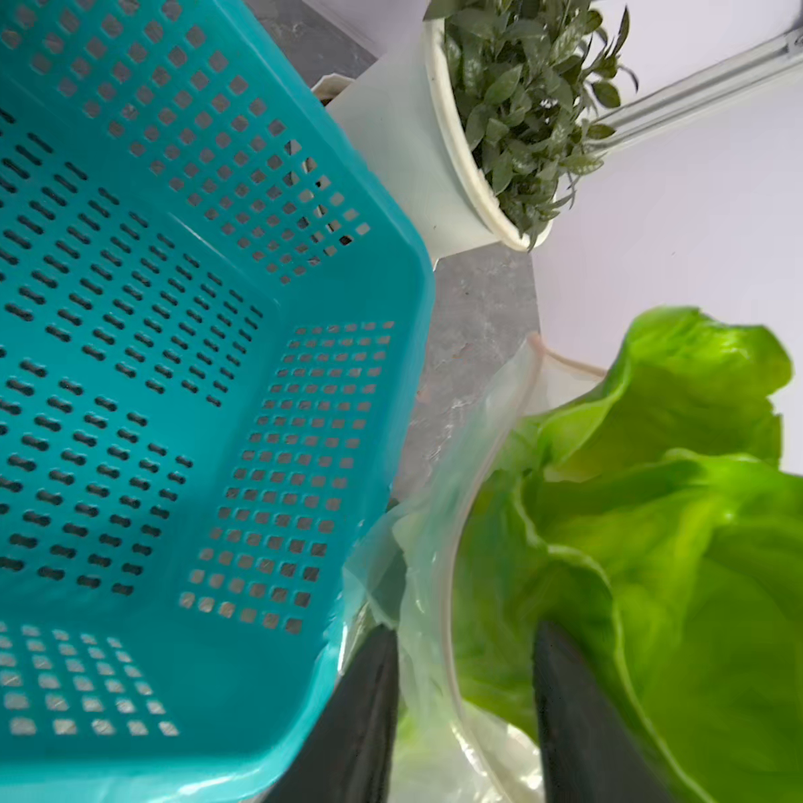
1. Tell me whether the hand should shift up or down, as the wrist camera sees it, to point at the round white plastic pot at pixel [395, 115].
Up
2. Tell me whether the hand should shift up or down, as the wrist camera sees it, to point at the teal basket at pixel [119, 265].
Up
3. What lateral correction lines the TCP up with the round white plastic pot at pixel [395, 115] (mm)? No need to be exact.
39 mm left
